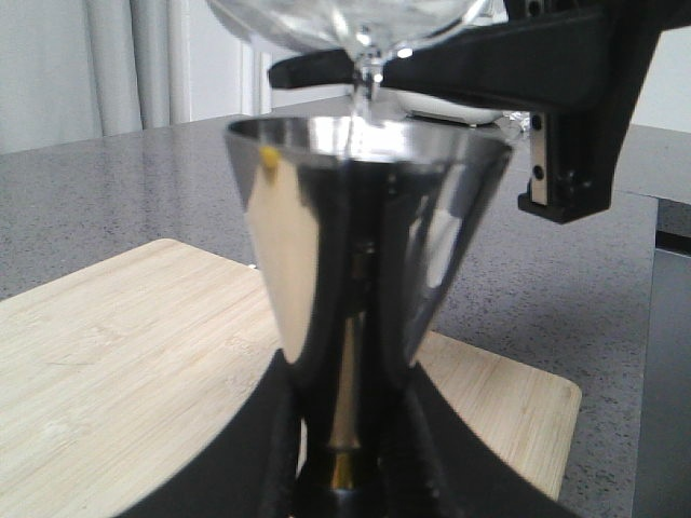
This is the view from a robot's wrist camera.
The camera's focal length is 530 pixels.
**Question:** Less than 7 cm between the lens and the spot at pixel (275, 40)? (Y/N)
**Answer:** N

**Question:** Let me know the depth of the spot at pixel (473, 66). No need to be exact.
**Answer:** Approx. 12 cm

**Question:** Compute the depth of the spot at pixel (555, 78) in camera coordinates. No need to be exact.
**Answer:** Approx. 12 cm

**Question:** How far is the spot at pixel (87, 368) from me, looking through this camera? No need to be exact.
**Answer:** Approx. 24 cm

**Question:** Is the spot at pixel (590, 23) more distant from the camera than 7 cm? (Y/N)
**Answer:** Y

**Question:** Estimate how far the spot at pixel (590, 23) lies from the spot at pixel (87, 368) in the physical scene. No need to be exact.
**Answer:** Approx. 23 cm

